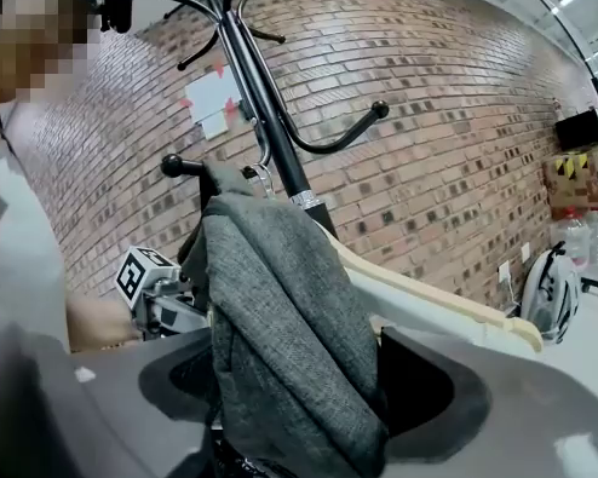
What is the distance between the surface at (430, 242) and the hook @ (172, 162), measured point to point?
[A] 18 inches
[B] 11 inches
[C] 50 inches
[D] 30 inches
D
depth of the hook @ (172, 162)
[A] 3 inches
[B] 5 inches
B
please estimate depth for the surface at (381, 124)
[A] 2 inches
[B] 5 inches
[C] 22 inches
[D] 10 inches
C
